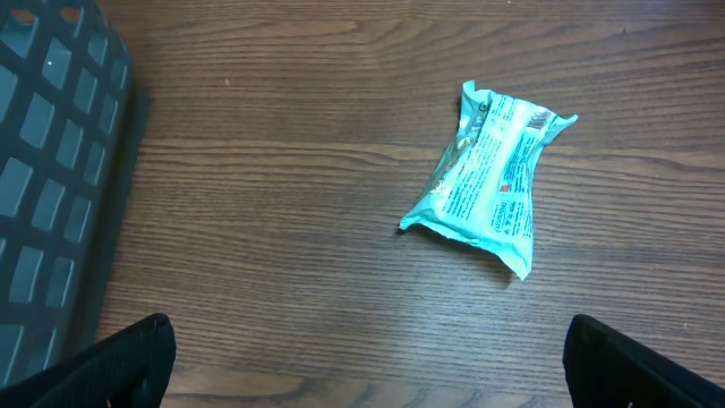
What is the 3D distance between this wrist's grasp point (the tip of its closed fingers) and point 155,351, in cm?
4.9

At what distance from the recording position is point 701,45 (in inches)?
11.22

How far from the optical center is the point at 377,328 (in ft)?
0.74

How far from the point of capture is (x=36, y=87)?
0.18m

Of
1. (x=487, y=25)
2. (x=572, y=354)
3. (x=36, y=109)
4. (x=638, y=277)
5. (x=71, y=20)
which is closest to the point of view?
(x=572, y=354)

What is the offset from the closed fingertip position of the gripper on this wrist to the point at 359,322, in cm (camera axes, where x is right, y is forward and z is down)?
(-0.2, 13.4, 3.9)

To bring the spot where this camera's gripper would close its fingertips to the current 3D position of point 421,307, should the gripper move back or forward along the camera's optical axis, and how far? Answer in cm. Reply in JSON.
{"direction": "forward", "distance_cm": 13.4}

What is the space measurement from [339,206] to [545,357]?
0.16m

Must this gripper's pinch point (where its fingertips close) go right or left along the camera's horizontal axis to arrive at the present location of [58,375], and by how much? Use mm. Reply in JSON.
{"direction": "left", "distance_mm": 52}

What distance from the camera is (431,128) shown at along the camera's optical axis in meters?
0.27

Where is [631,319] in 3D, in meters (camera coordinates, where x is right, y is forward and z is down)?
(0.160, 0.219, 0.068)

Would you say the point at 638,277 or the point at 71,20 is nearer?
the point at 71,20

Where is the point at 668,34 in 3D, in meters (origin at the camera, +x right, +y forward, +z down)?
(0.243, 0.291, -0.137)

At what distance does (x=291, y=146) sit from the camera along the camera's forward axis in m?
0.28

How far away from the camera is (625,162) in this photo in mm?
255

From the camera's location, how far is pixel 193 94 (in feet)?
0.99

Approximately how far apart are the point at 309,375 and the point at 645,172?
26.0 centimetres

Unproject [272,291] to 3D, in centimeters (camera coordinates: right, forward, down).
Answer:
(-6.0, 23.9, 5.6)

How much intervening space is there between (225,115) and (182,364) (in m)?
0.18

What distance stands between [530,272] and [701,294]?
10.1 cm

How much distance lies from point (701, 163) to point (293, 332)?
297mm

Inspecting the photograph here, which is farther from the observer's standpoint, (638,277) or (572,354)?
(638,277)

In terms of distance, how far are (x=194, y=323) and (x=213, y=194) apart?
90 mm

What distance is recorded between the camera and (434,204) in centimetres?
22.4

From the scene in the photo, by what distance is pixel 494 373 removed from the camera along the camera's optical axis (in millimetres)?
214

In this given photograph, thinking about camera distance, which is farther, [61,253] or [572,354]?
[61,253]

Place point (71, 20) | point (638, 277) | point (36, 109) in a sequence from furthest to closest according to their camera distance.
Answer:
point (638, 277), point (71, 20), point (36, 109)
